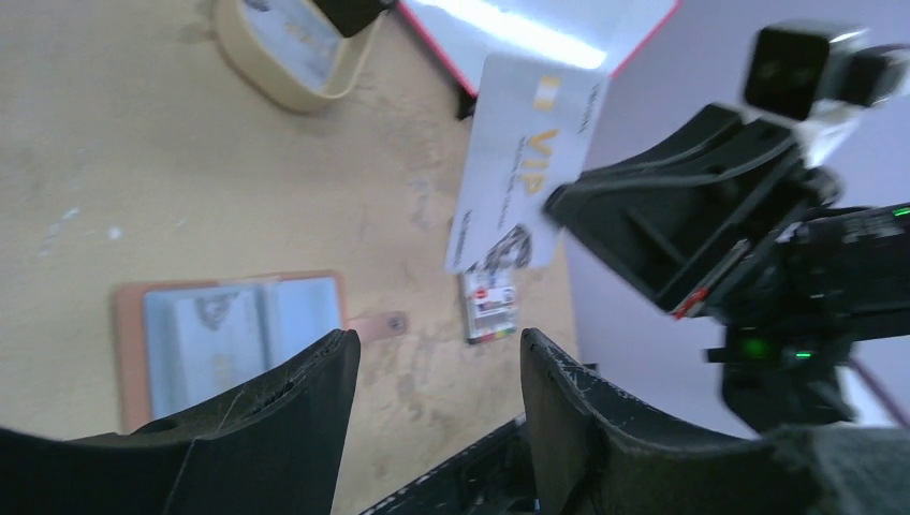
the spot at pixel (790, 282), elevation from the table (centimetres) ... 30.6
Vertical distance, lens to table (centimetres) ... 31.1
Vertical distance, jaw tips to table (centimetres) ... 21.5
